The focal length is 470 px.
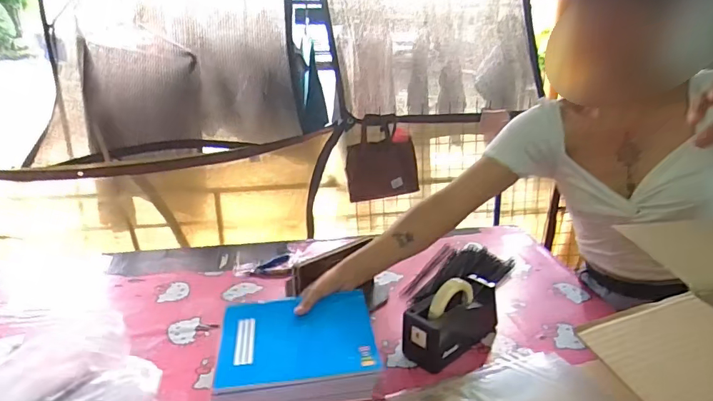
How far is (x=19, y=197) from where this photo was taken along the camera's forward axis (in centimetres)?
176.2

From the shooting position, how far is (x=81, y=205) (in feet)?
6.258

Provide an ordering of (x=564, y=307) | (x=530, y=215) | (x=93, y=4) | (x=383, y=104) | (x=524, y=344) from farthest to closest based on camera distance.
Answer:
(x=530, y=215), (x=383, y=104), (x=93, y=4), (x=564, y=307), (x=524, y=344)

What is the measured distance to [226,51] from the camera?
1.712 meters

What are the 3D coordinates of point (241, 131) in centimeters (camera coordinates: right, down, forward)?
(-44.5, -26.6, 180.8)

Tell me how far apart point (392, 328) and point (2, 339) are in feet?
2.419

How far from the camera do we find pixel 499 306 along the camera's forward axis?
0.993 metres

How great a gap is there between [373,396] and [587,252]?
53.7 centimetres

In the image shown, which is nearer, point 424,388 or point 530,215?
point 424,388

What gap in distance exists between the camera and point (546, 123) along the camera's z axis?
89.6 cm

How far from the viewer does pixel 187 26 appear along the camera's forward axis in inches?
64.83

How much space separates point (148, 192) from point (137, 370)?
1.224 meters

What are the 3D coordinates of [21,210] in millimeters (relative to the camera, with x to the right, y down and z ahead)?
(-1277, 37, 1788)

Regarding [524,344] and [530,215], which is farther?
[530,215]

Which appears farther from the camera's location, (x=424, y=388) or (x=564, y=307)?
(x=564, y=307)

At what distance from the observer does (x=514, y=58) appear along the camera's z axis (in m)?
1.949

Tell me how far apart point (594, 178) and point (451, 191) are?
255 millimetres

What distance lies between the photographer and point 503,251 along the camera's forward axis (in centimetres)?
122.2

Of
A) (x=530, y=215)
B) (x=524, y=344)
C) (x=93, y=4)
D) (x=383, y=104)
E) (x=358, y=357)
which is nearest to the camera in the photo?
(x=358, y=357)

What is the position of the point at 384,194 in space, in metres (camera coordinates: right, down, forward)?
(0.109, -0.024, 1.854)

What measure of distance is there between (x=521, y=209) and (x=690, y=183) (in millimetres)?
1328

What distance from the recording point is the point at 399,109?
6.349 feet

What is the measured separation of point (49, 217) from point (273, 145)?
3.076 ft
